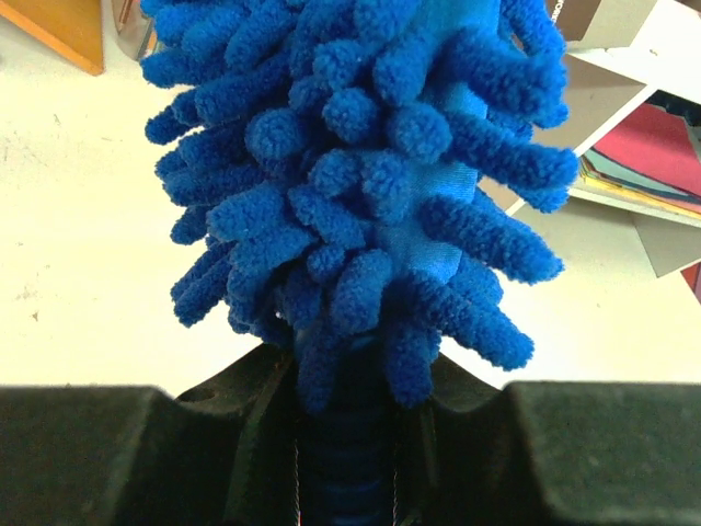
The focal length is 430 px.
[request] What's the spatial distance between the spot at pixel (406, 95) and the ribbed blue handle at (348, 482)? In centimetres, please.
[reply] about 7.9 centimetres
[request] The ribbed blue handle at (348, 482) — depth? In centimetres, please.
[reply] about 9.3 centimetres
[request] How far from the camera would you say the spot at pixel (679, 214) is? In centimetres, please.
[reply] about 47.7 centimetres
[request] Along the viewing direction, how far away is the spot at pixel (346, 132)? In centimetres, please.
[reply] about 7.4 centimetres
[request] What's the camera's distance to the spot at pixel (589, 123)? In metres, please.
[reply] about 0.362 metres
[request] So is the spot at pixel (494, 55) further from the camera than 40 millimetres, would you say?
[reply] yes
